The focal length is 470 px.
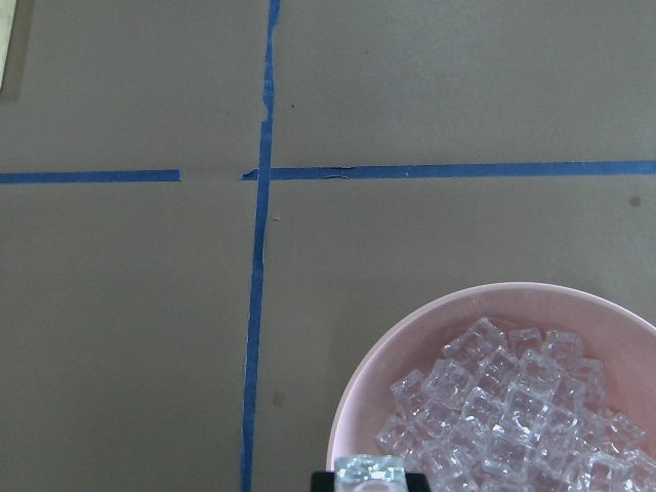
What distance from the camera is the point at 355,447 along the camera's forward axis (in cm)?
28.6

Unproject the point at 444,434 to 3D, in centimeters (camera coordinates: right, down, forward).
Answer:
(7.1, 11.8, 29.4)

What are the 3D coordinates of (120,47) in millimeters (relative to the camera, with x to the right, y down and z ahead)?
(-188, -178, 427)

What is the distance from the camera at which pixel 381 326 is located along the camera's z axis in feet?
1.16

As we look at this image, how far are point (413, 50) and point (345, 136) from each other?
9.0 centimetres

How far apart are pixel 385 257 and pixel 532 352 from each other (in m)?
0.12

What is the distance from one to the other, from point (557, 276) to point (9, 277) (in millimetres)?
442

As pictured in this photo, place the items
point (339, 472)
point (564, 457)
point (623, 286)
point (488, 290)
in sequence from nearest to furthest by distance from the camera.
point (339, 472) → point (488, 290) → point (564, 457) → point (623, 286)

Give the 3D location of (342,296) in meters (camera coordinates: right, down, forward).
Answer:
(0.010, 0.040, 0.361)

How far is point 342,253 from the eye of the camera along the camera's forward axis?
14.42 inches

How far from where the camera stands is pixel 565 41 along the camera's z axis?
368 millimetres

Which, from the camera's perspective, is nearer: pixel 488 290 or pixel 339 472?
pixel 339 472

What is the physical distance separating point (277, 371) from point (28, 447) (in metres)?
0.21

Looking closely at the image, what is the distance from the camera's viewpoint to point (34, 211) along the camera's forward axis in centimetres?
41.2

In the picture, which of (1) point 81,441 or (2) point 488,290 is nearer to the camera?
(2) point 488,290

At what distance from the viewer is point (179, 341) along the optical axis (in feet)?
1.23

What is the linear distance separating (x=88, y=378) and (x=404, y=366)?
255mm

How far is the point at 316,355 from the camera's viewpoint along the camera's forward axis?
1.169 ft

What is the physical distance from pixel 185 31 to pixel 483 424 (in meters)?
0.40

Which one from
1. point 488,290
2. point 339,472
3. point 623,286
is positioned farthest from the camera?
point 623,286

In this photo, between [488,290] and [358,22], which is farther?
[358,22]

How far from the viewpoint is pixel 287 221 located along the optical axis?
0.38m

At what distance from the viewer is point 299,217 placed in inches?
14.79
